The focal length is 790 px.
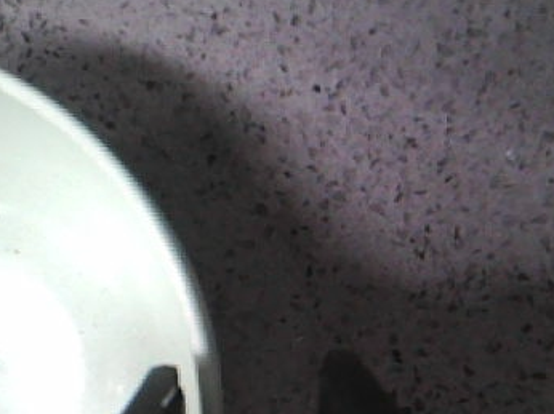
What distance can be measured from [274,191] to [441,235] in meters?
0.039

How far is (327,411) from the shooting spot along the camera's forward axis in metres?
0.106

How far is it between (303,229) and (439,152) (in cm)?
3.5

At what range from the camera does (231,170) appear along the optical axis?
0.605ft

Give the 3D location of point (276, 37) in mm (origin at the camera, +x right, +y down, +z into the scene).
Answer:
(0, -40, 184)

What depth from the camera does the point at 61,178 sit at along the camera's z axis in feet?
0.548

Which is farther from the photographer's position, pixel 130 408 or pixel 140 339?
pixel 140 339

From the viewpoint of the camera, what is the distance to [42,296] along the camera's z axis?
0.605 ft

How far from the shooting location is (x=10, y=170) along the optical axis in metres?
0.171

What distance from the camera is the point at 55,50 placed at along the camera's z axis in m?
0.192

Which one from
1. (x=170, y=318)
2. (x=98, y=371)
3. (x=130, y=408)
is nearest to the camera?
(x=130, y=408)

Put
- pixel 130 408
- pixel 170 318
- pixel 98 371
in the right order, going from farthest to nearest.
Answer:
pixel 98 371, pixel 170 318, pixel 130 408

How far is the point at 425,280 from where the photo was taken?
0.580 feet

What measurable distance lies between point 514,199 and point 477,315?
0.088ft

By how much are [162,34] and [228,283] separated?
0.062m

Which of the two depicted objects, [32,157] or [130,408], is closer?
[130,408]

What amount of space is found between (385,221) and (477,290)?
0.082 feet

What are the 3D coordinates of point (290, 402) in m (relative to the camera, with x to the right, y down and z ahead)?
(0.003, 0.044, 0.180)

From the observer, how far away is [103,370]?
0.598 ft

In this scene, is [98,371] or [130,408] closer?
[130,408]

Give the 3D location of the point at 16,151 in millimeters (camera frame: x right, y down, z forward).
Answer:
(-55, -12, 164)

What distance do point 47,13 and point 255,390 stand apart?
10.4cm

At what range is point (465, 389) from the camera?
0.573 ft
